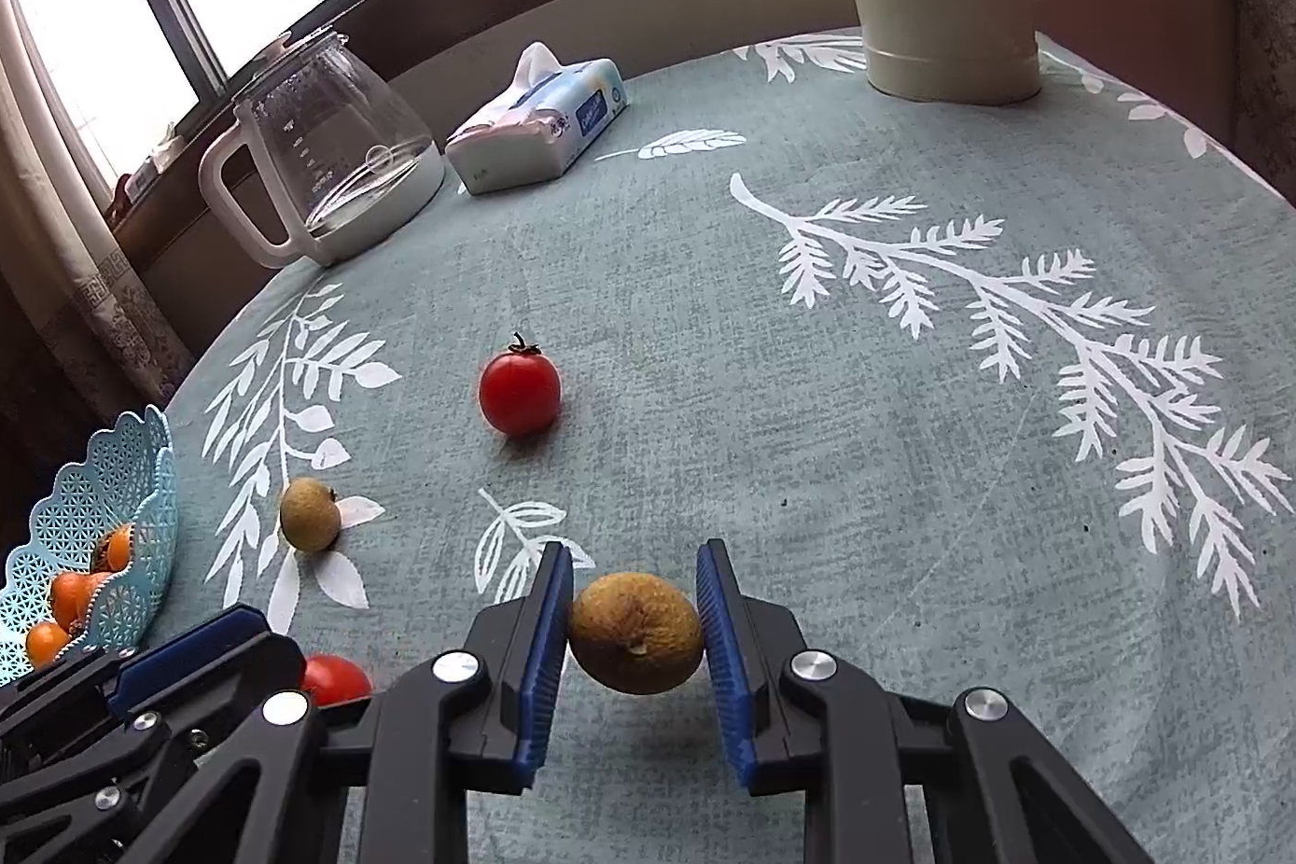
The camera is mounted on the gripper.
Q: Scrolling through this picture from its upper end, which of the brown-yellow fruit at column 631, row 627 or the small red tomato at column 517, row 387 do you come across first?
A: the small red tomato
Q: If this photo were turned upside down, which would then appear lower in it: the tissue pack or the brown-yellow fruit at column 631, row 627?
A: the tissue pack
